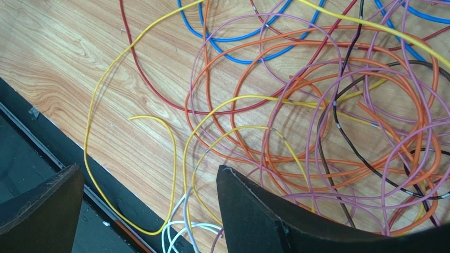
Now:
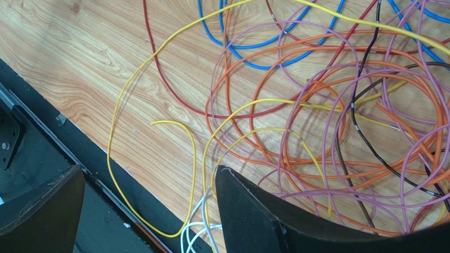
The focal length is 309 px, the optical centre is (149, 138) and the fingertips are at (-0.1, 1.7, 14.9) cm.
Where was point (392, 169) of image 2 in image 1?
[373, 168]
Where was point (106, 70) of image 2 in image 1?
[80, 61]
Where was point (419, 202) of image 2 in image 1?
[397, 200]
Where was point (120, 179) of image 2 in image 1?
[98, 176]
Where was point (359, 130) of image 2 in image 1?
[340, 128]
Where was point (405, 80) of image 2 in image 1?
[387, 78]
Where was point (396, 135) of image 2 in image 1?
[376, 133]
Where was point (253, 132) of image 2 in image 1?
[235, 129]
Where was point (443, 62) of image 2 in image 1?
[424, 61]
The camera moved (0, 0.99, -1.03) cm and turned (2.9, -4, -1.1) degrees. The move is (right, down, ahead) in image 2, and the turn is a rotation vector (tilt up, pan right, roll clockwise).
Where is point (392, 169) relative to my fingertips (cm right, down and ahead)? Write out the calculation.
Match in image 1: (373, 168)
Lens distortion: small
Without the rotation = (373, 168) rotated by (-2.9, 4, 1.1) degrees = (409, 191)
Disparity in y = 191 − 169 = 22 px
Pixels from centre = 191 − 138 = 53 px
Depth = (focal length × move down − pixels from centre × move ahead) ÷ disparity = (309 × 0.99 − 53 × (-1.03)) ÷ 22 = (305.91 − (-54.59)) ÷ 22 = 360.5 ÷ 22 = 16.4 cm
Right of the camera ≈ 13.1 cm
Down from the camera ≈ 1.7 cm
Offset = (right, down, depth) − fingertips = (13.1, 1.7, 16.4) − (-0.1, 1.7, 14.9) = (13.2, 0.0, 1.5) cm
Between the fingers? no
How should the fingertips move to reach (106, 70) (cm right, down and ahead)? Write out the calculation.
Match in image 1: (80, 61)
Lens distortion: small
Without the rotation = (80, 61) rotated by (-2.9, 4, 1.1) degrees = (104, 77)
Disparity in y = 77 − 70 = 7 px, too small to triangulate
Estimated depth ≈ 32.6 cm
Right of the camera = (x − centre x) × depth ÷ focal length = (106 − 149) × 32.6 ÷ 309 = -4.5 cm
Down from the camera = (y − centre y) × depth ÷ focal length = (70 − 138) × 32.6 ÷ 309 = -7.2 cm
Offset = (right, down, depth) − fingertips = (-4.5, -7.2, 32.6) − (-0.1, 1.7, 14.9) = (-4.4, -8.9, 17.7) cm
Between the fingers? no
